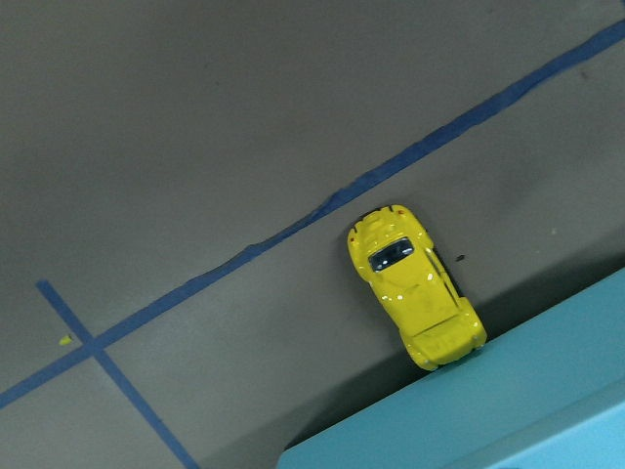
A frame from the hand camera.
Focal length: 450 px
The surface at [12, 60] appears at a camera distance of 27 centimeters.
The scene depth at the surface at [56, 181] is 29 centimeters.
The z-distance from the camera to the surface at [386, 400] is 28 centimeters.
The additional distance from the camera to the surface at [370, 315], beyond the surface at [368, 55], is 5 centimeters.
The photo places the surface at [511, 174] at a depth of 26 centimeters.
